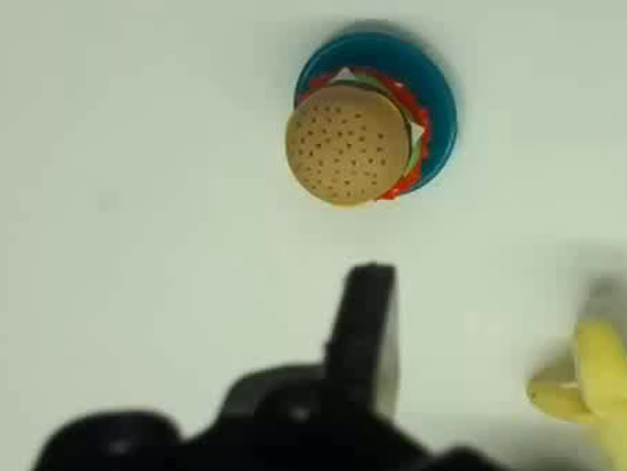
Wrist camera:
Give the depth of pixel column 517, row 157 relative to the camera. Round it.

roughly 59 cm

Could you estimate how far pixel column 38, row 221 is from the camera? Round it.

roughly 74 cm

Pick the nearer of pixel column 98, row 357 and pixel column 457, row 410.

pixel column 457, row 410

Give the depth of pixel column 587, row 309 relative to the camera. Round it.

roughly 57 cm

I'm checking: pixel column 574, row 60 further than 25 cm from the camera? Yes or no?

yes

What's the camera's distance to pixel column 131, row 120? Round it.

roughly 68 cm

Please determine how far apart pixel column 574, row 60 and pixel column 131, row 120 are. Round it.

roughly 29 cm

